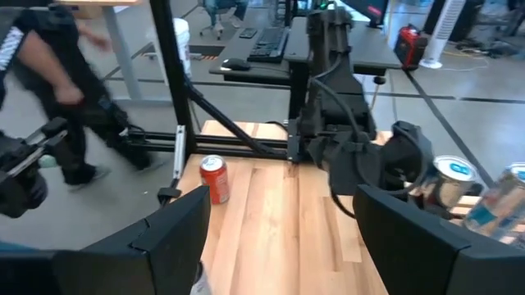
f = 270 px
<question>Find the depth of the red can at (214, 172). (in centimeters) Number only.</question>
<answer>61.4</answer>
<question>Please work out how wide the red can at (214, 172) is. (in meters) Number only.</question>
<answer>0.060</answer>
